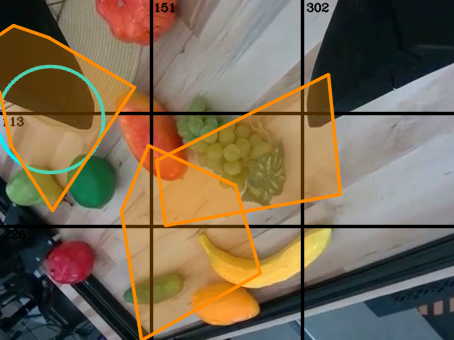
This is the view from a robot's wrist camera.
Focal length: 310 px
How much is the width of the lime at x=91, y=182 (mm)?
70 mm
